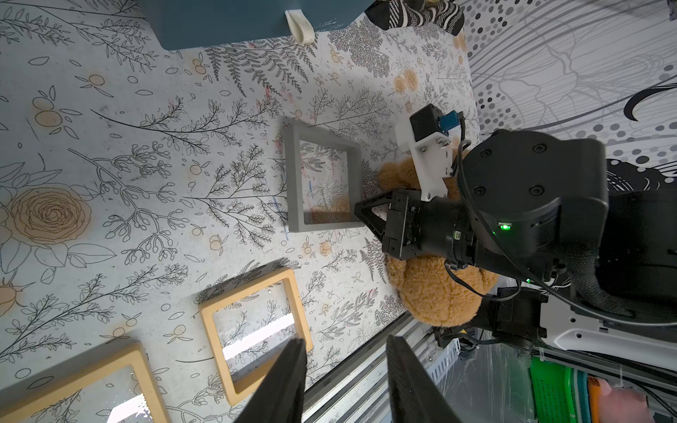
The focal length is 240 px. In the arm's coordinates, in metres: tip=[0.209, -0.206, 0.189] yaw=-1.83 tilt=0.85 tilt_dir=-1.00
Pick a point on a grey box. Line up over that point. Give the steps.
Grey box: at (297, 133)
Spot straight below the gripper: (232, 284)
Error right in the picture ≈ 0.063 m
Error up in the picture ≈ 0.164 m
Picture right, in the arm's axes = (cos(yaw), sin(yaw)) = (cos(-1.83), sin(-1.83)) = (-0.256, -0.967)
Picture up, in the arm's axes = (-sin(yaw), cos(yaw)) = (0.967, -0.256)
Move = error right × picture right + error up × picture up = 0.063 × (-0.256, -0.967) + 0.164 × (0.967, -0.256) = (0.142, -0.103) m
Target = tip + move = (0.209, -0.206) + (0.142, -0.103) = (0.351, -0.309) m
Distance to move = √(0.142² + (-0.103)²) = 0.175 m
Lined up already (within 0.02 m)? 0.175 ≥ 0.02, so no
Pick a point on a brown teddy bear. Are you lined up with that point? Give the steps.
Brown teddy bear: at (440, 303)
Spot straight below the gripper: (232, 284)
Error right in the picture ≈ 0.255 m
Error up in the picture ≈ -0.039 m
Picture right, in the arm's axes = (cos(yaw), sin(yaw)) = (cos(-1.83), sin(-1.83)) = (-0.256, -0.967)
Picture up, in the arm's axes = (-sin(yaw), cos(yaw)) = (0.967, -0.256)
Move = error right × picture right + error up × picture up = 0.255 × (-0.256, -0.967) + (-0.039) × (0.967, -0.256) = (-0.103, -0.237) m
Target = tip + move = (0.209, -0.206) + (-0.103, -0.237) = (0.106, -0.443) m
Distance to move = √((-0.103)² + (-0.237)²) = 0.258 m
Lined up (within 0.02 m)? 0.258 ≥ 0.02, so no
